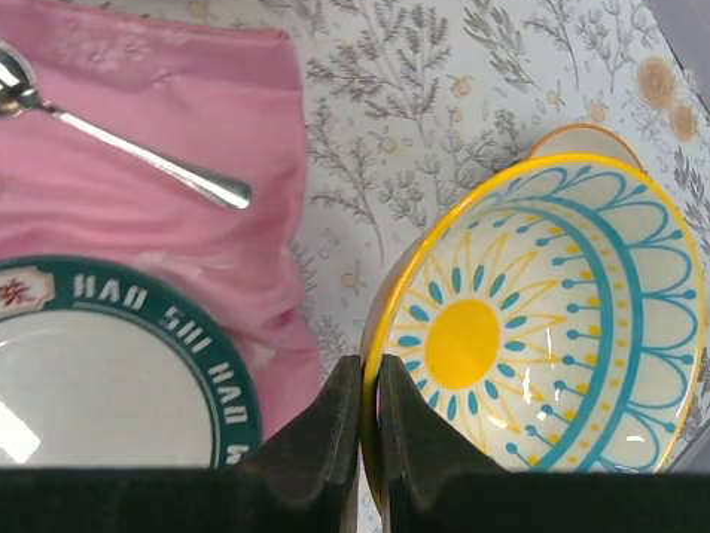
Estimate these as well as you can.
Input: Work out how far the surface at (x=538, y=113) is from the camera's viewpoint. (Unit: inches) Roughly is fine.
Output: 16 inches.
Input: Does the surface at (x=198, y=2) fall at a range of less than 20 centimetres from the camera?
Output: No.
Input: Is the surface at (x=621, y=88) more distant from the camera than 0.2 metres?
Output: Yes.
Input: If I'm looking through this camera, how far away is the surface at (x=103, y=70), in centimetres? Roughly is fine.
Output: 30 centimetres.
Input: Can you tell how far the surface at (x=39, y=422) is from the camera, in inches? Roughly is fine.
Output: 12 inches.
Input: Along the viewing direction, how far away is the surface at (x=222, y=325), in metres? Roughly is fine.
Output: 0.31 metres.
